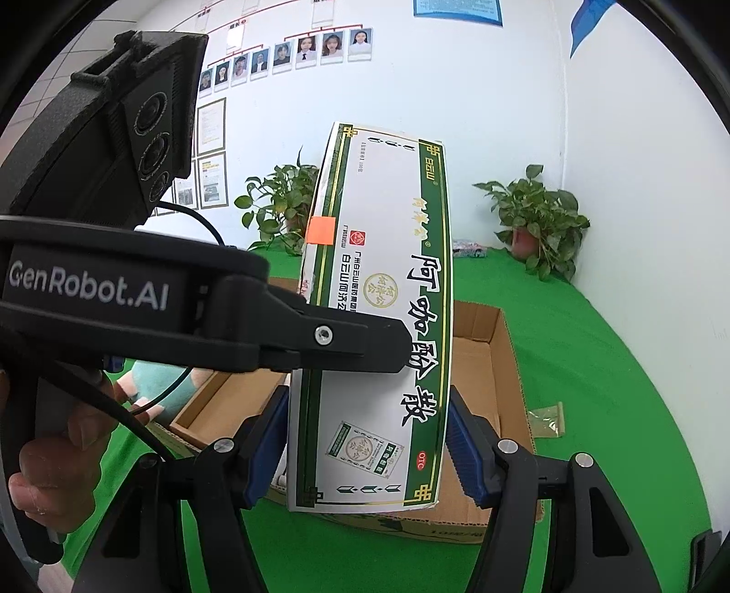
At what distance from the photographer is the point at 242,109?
1.05 metres

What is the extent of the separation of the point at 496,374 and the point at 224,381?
0.36 metres

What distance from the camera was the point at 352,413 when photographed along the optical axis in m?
0.10

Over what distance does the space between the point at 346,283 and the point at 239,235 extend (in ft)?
4.98

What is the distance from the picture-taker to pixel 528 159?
0.88 meters

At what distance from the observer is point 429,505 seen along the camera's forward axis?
0.315ft

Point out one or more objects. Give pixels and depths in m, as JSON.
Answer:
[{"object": "box", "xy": [380, 258], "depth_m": 0.112}, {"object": "potted plant", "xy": [539, 219], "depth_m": 0.788}, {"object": "green counter", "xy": [593, 365], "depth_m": 0.406}]

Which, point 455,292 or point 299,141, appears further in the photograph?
point 299,141

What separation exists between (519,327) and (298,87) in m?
1.32

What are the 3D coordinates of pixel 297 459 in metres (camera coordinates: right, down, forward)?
(-0.025, 0.051, 0.089)

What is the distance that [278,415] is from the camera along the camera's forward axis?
9.1cm

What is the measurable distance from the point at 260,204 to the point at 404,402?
1204 millimetres

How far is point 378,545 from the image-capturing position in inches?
7.36

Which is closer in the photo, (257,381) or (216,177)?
(257,381)

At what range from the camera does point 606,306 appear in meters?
0.59

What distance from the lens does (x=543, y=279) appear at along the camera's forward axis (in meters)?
0.79

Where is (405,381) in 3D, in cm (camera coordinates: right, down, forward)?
(1.5, 2.4, 10.3)

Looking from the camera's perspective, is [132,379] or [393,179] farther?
[132,379]
